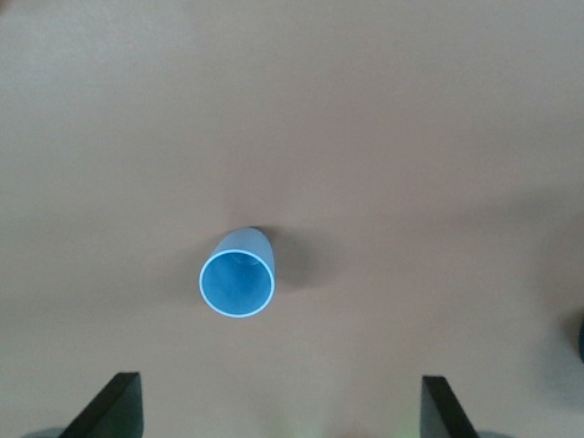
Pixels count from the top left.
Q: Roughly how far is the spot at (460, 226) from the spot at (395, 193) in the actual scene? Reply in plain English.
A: Between the spot at (460, 226) and the spot at (395, 193), the distance is 3.6 inches.
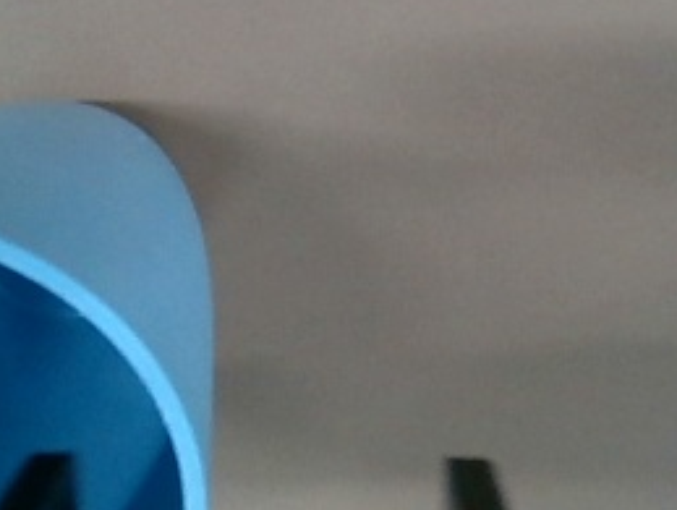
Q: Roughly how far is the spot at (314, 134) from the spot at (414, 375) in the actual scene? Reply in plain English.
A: Between the spot at (314, 134) and the spot at (414, 375), the distance is 2.5 inches.
